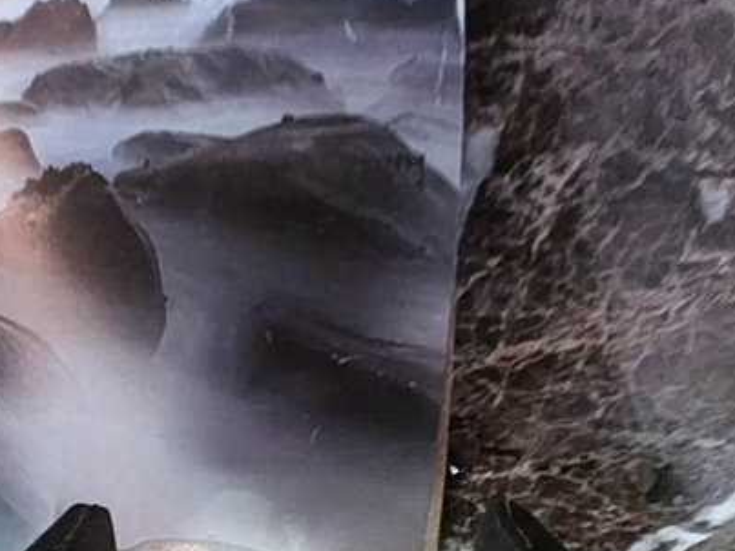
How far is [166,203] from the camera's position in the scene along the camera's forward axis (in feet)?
0.37

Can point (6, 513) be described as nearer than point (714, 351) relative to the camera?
No

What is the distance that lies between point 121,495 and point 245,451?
3.2cm

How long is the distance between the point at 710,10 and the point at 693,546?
0.10 m

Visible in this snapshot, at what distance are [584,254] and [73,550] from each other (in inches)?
3.75

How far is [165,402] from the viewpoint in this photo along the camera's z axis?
0.12 m

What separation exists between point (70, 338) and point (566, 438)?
10.1cm

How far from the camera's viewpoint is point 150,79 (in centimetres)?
11.1

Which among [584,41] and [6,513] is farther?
[6,513]

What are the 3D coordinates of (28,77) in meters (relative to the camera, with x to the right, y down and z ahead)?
(-0.072, -0.042, 0.115)

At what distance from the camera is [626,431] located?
110mm

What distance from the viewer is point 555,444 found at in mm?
112

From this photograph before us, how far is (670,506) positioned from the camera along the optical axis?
0.11 meters

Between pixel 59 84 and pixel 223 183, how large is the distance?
0.04 metres

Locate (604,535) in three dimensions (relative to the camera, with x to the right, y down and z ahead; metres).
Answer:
(0.048, 0.052, 0.113)

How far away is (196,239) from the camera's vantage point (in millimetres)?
113

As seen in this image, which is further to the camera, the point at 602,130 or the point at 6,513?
the point at 6,513

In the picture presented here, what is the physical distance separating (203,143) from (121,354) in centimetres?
4.6

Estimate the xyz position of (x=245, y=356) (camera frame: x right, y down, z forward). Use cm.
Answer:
(-2.3, 1.5, 11.6)

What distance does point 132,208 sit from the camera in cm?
11.4

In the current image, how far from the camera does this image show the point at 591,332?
108mm
